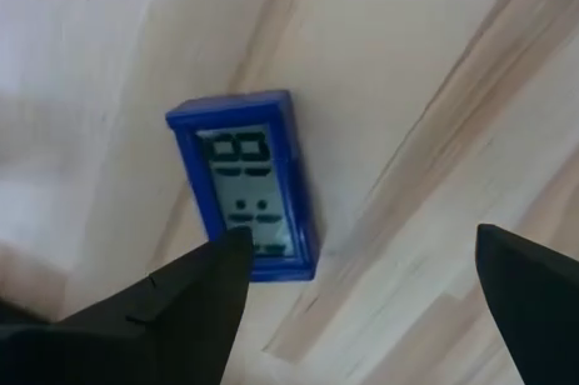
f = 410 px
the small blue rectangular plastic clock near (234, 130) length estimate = 6.1 cm.
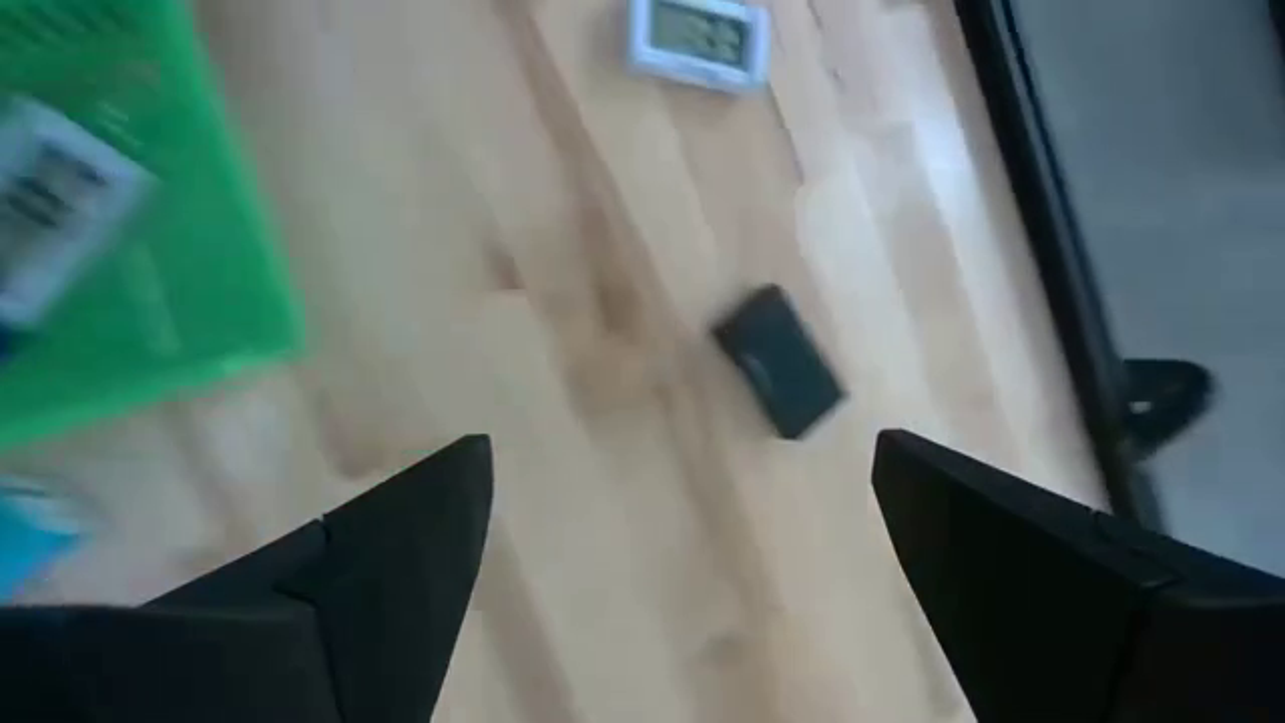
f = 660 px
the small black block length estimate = 6.1 cm.
